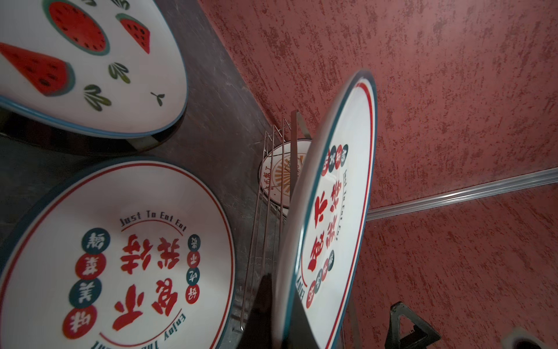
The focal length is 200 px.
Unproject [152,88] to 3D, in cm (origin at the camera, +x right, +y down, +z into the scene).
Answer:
(-13.2, -8.4, 20.9)

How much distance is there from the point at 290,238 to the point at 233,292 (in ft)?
0.710

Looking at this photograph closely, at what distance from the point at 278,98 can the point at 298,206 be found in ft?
1.757

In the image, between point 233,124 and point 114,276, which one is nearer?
point 114,276

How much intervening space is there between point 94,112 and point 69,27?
6.7cm

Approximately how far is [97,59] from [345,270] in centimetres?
29.7

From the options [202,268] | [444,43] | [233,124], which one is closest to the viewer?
[202,268]

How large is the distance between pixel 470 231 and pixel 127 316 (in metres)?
1.003

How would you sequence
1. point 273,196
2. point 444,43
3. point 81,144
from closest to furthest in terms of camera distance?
point 81,144 → point 273,196 → point 444,43

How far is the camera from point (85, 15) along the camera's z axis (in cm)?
16.8

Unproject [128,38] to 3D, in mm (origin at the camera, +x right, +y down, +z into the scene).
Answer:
(-151, -129, 200)

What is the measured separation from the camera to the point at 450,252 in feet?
2.321

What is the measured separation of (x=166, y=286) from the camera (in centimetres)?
18.8

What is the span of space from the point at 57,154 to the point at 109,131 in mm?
42

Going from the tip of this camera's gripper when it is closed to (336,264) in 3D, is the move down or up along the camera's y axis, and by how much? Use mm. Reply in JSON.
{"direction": "down", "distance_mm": 35}

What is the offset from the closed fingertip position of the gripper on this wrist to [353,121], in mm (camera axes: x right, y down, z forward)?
(61, -89, 60)

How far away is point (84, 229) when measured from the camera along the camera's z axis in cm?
14.4

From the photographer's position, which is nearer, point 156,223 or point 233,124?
point 156,223

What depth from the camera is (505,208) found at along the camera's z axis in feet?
2.325

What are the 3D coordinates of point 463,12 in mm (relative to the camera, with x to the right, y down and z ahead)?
(383, -309, 401)

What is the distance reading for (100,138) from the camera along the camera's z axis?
0.516 ft

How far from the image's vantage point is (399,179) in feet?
2.477

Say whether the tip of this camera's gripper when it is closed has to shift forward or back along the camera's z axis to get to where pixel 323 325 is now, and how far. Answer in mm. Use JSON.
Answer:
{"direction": "forward", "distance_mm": 72}

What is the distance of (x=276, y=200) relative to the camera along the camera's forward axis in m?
0.363

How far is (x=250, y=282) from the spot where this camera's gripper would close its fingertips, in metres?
0.250

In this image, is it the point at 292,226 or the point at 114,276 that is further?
the point at 114,276

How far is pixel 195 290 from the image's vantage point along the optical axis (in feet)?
0.705
